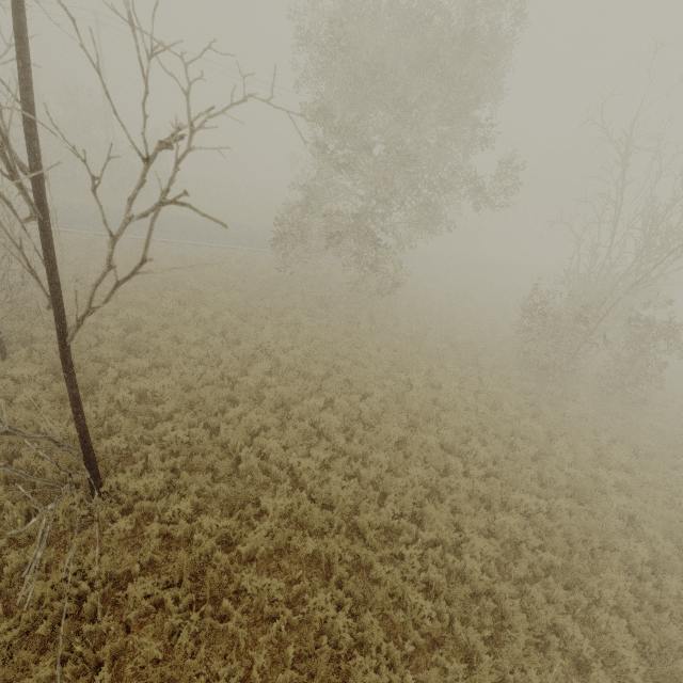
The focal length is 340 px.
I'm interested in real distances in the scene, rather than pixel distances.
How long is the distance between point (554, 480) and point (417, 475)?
161 inches

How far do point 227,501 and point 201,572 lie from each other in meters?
1.79

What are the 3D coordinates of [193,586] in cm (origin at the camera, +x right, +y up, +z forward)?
(-258, -428, 596)

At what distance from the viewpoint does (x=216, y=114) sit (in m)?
5.05

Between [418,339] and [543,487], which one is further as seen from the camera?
[418,339]

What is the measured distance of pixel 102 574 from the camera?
560 centimetres

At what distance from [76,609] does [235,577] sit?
8.03ft

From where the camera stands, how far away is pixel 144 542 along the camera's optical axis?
643cm

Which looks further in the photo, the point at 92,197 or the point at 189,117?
the point at 92,197

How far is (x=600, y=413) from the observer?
13430mm

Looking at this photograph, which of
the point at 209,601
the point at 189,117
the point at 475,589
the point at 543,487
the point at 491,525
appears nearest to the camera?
the point at 189,117

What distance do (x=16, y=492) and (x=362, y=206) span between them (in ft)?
40.0

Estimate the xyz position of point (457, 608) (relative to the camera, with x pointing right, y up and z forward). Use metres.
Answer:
(2.23, -5.15, 6.57)

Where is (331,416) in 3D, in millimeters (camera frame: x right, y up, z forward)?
(-287, -2133, 9680)

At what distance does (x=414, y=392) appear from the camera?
41.1 feet

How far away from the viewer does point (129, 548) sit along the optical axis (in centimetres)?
634

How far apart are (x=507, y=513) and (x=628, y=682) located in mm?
3111

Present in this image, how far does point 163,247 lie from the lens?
66.1 feet

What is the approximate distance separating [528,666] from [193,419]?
845 cm

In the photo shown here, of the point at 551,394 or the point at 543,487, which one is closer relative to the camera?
the point at 543,487

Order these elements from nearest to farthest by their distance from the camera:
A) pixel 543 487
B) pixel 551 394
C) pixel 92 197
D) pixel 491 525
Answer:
pixel 491 525 → pixel 543 487 → pixel 551 394 → pixel 92 197

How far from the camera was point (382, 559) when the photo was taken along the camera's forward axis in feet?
23.3
